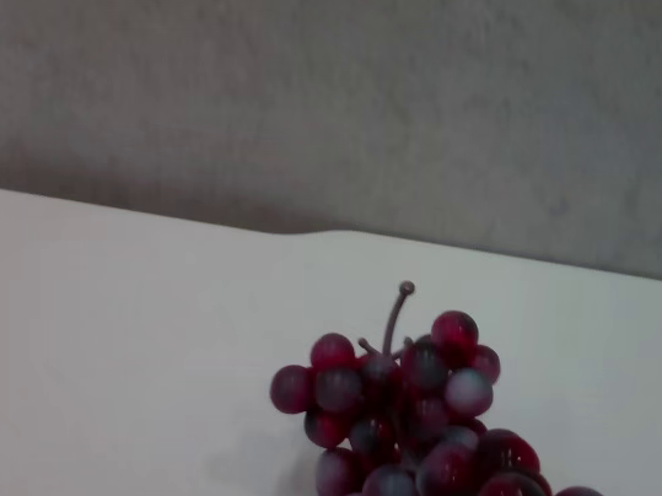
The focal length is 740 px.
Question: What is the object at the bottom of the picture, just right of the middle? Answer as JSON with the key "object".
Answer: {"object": "bunch of grapes"}

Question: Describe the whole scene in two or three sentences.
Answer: A bunch of dark red grapes with a short stem rests on a plain white surface, and part of it is cut off by the bottom of the picture. Behind the white surface is a plain grey area that fills the top of the view. The rest of the white surface looks empty.

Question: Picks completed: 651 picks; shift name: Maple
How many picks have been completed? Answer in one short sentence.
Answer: 651 picks have been completed.

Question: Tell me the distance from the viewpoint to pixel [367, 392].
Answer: 27.2cm

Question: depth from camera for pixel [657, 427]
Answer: 35.9cm

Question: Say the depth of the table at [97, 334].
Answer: 38.9cm

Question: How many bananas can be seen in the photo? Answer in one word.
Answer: Zero

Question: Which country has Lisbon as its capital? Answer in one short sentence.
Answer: Lisbon is the capital of Portugal.

